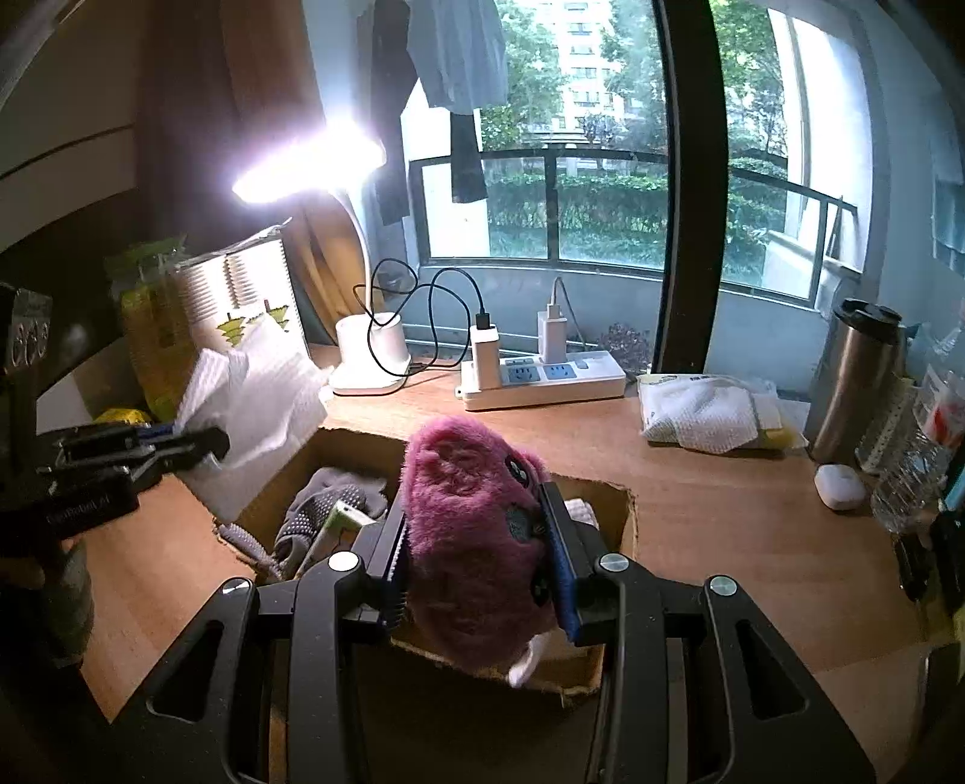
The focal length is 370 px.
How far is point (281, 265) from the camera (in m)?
0.373
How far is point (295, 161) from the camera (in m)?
0.257
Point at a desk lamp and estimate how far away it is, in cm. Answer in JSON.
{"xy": [336, 159], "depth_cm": 26.9}
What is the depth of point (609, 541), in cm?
22.5
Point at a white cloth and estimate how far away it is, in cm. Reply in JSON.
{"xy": [263, 390], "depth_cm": 17.9}
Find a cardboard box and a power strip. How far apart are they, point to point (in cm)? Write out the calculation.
Cardboard box: pixel (567, 670), depth ≈ 17.0 cm
Power strip: pixel (588, 374), depth ≈ 41.3 cm
Offset across the image ≈ 20.1 cm
Depth offset = 41.3 - 17.0 = 24.3 cm
Straight-line distance = sqrt(offset across the image^2 + depth offset^2) = sqrt(20.1^2 + 24.3^2) = 31.5 cm
